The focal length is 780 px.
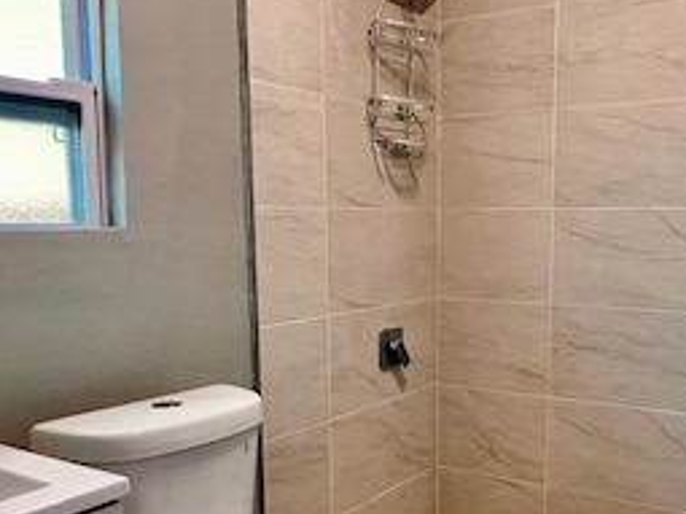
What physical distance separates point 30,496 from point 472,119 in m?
1.79

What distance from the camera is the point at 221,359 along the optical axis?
182cm

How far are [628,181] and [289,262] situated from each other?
982 millimetres

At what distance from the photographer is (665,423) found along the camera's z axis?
2114 millimetres

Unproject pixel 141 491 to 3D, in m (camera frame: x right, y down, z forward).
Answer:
(-0.34, 0.40, 1.34)

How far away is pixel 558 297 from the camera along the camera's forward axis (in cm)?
229

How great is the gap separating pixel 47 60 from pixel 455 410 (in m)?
1.57

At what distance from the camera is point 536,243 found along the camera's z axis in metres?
2.33

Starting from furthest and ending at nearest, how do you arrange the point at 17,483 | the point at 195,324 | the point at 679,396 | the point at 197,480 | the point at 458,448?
the point at 458,448 > the point at 679,396 > the point at 195,324 > the point at 197,480 > the point at 17,483

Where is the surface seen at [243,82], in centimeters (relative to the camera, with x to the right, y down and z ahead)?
(-22, -39, 186)

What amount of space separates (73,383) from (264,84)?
0.81 metres

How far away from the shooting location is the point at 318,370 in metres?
2.06

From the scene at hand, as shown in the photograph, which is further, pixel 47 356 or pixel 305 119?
pixel 305 119

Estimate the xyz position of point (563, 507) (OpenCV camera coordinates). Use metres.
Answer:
(0.69, 0.78, 2.30)

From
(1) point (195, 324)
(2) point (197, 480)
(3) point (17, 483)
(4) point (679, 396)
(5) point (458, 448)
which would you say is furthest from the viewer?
(5) point (458, 448)

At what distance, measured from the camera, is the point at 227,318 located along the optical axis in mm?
1833

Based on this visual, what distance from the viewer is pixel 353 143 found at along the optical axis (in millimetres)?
2175

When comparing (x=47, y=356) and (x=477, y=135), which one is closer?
(x=47, y=356)

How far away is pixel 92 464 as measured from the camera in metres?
1.30

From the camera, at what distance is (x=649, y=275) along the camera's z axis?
2.13m

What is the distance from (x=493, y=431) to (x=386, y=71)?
116 cm

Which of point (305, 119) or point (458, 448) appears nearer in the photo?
point (305, 119)

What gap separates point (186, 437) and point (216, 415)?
0.24 ft
